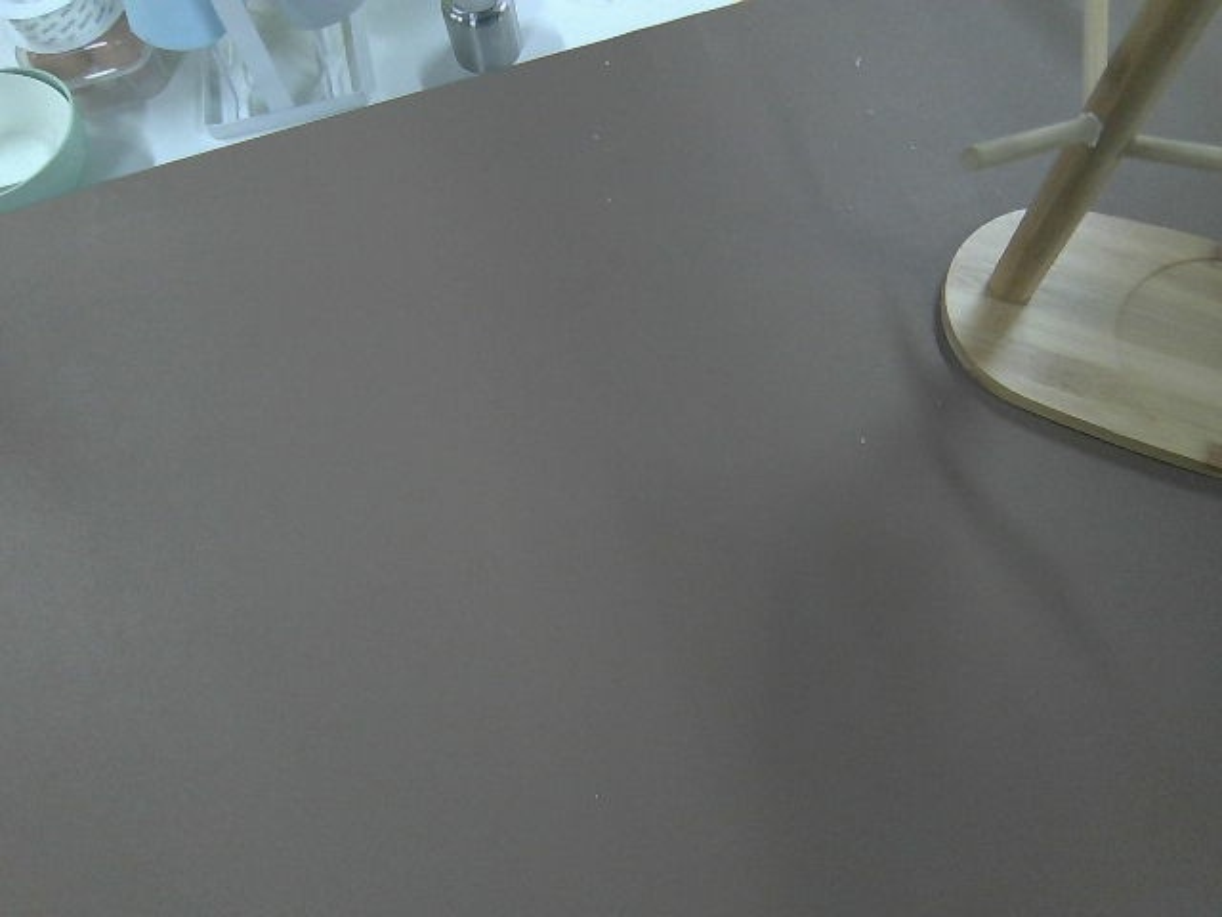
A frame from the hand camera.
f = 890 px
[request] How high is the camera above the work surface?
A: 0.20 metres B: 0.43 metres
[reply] B
